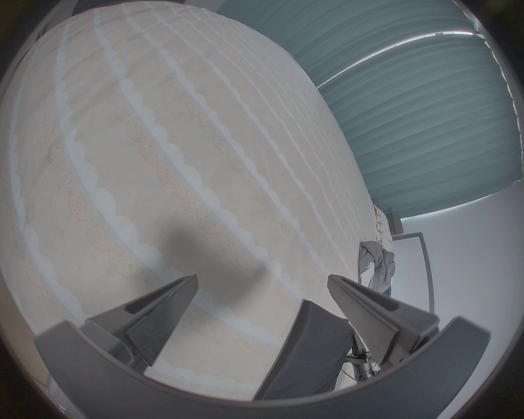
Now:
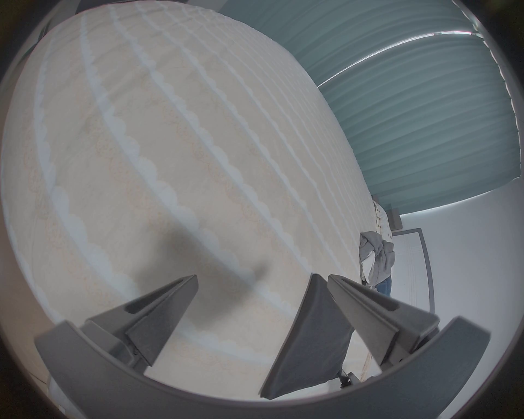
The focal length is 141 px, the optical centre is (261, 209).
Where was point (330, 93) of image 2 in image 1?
[330, 95]
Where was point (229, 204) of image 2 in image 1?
[201, 236]
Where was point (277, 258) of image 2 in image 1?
[261, 290]
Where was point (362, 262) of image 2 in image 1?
[361, 274]
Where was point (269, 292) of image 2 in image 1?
[251, 326]
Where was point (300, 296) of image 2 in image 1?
[288, 325]
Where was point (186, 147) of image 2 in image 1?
[150, 171]
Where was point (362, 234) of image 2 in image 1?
[361, 244]
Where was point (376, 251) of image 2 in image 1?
[376, 261]
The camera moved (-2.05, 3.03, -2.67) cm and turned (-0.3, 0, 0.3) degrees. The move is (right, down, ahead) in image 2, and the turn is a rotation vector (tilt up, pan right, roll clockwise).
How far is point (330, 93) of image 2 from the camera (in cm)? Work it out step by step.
In image 1: (330, 95)
Lens distortion: too large to triangulate
Depth by eye: about 101.0 cm
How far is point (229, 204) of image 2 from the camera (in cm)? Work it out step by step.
In image 1: (201, 236)
Lens distortion: small
Without the rotation = (201, 236) rotated by (0.3, 0, -0.3) degrees = (201, 236)
Disparity in y = 236 - 204 = 32 px
Pixels from centre = 236 - 209 = 27 px
Depth = (focal length * move down - pixels from centre * move ahead) / disparity = (141 * 3.03 - 27 * (-2.67)) / 32 = (427.23 - (-72.09)) / 32 = 499.32 / 32 = 15.6 cm
